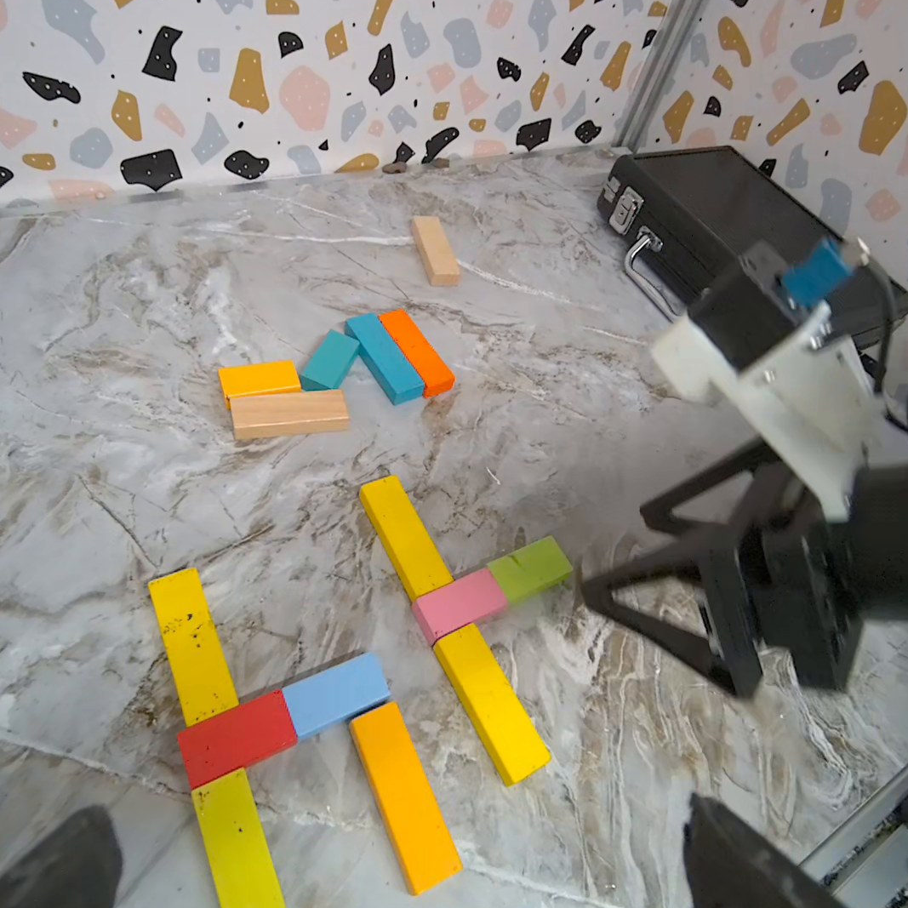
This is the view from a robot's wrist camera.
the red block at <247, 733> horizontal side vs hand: left
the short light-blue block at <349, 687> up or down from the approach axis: down
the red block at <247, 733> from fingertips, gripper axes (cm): left by 8.4, down by 16.2, forward by 17.0
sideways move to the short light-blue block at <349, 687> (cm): left by 2.9
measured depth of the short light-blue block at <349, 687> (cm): 34.2
